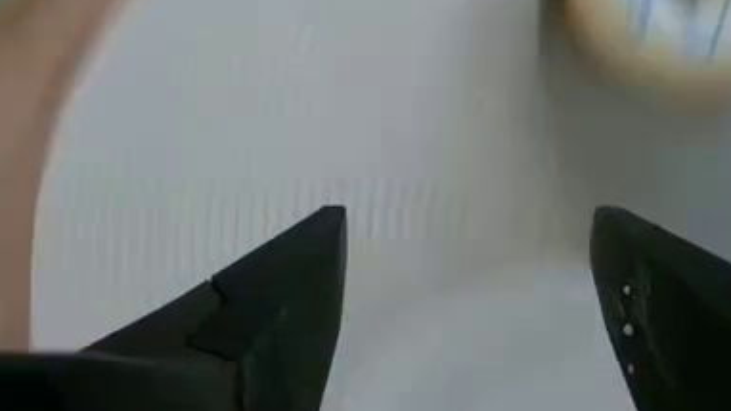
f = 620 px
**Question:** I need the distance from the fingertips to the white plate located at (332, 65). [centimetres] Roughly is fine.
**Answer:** 15

